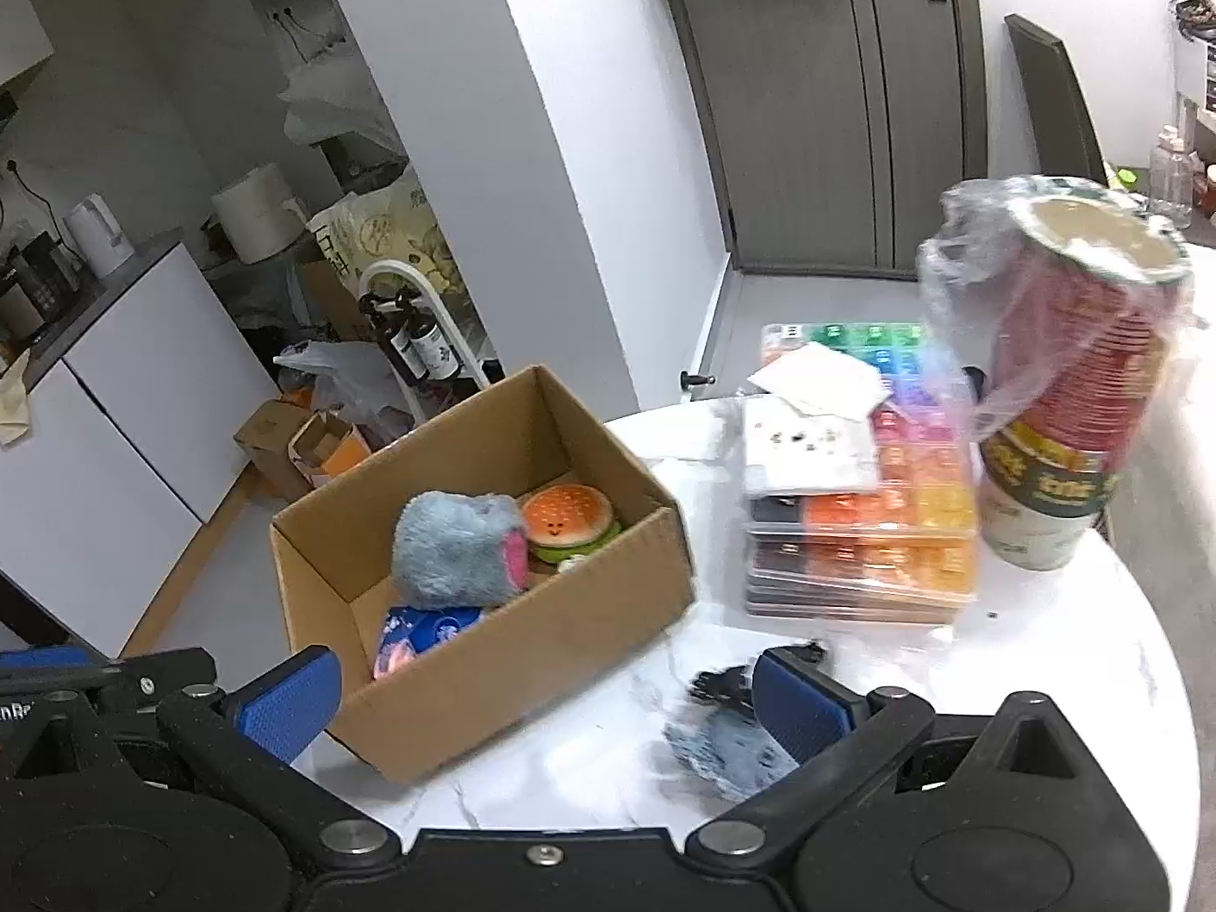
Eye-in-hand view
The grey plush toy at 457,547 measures 8 centimeters across.
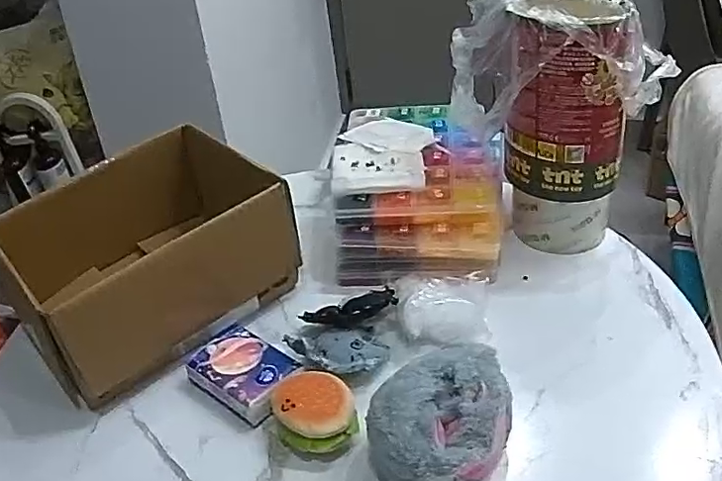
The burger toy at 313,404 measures 5 centimeters across.
